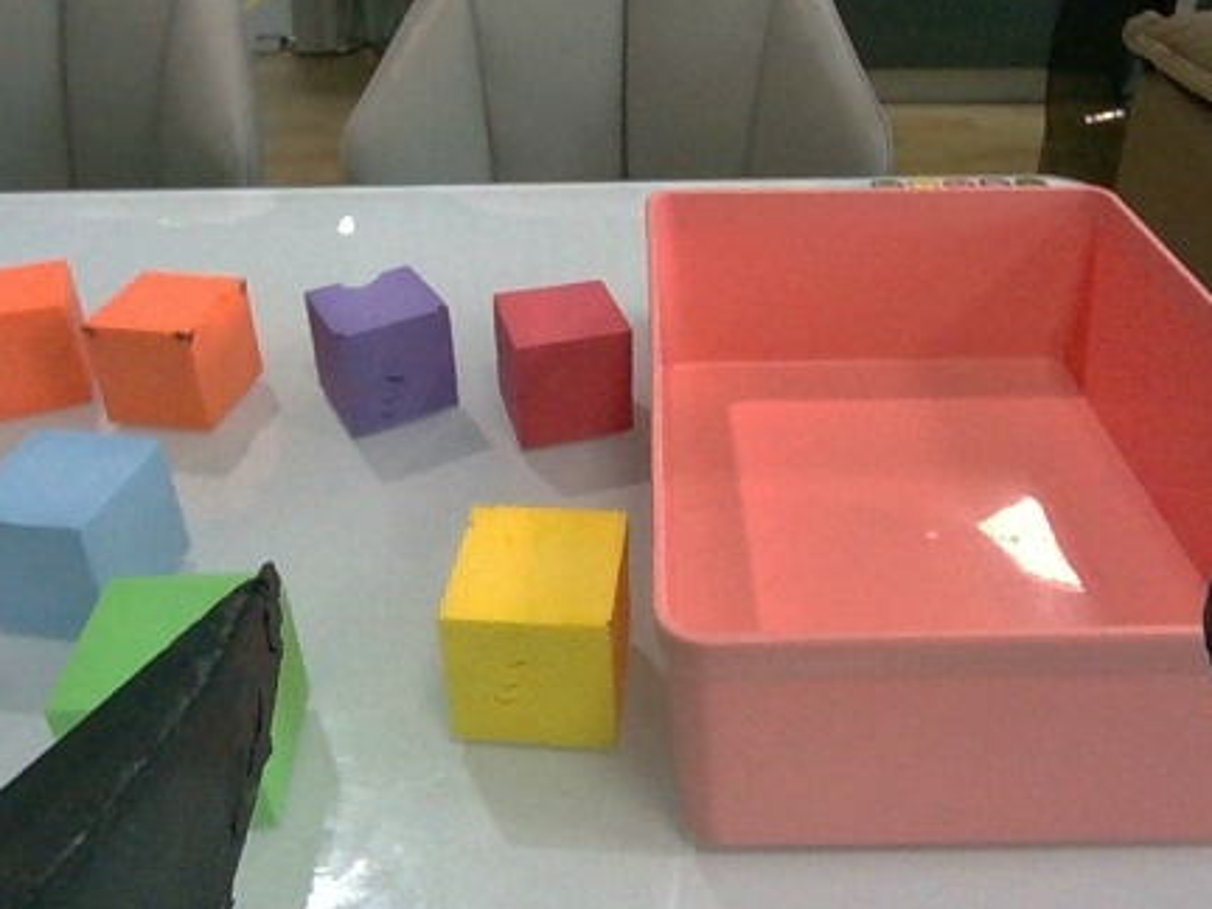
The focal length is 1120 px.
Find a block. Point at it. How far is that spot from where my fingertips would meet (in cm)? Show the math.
Where the fingertips would meet: at (695, 592), depth ≈ 10.0 cm
Block: at (534, 621), depth ≈ 37.8 cm
Forward = object depth − fingertip depth = 37.8 − 10.0 = 27.8 cm
Right of the fingertips ≈ -3.3 cm
Down from the fingertips ≈ 7.2 cm
Straight-line distance = √(forward² + right² + down²) = √(27.8² + (-3.3)² + 7.2²) = 28.9 cm
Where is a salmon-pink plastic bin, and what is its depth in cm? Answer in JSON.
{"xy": [972, 441], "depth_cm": 56.5}
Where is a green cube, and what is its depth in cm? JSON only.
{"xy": [141, 615], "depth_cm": 37.7}
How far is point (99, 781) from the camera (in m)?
0.073
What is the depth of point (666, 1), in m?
1.047
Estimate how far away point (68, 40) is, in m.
1.058
